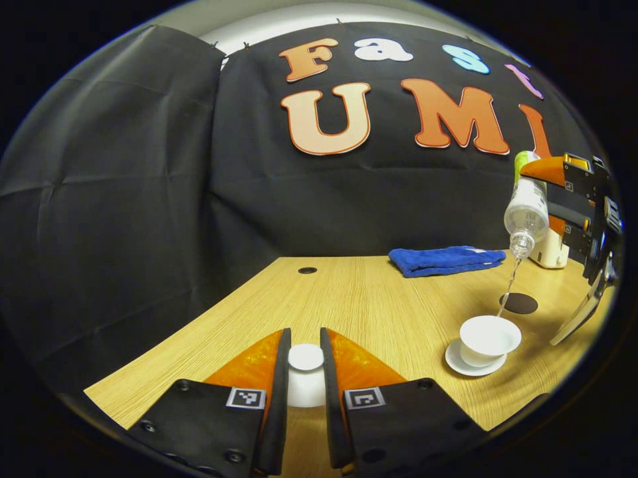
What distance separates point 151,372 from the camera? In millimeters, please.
Roughly 159mm.
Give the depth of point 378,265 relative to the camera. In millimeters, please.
Roughly 626mm.
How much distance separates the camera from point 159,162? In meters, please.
Roughly 0.436m.
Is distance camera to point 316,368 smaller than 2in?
No.
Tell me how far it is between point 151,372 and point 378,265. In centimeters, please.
Roughly 62.6cm.
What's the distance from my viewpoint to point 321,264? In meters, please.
Roughly 0.670m.
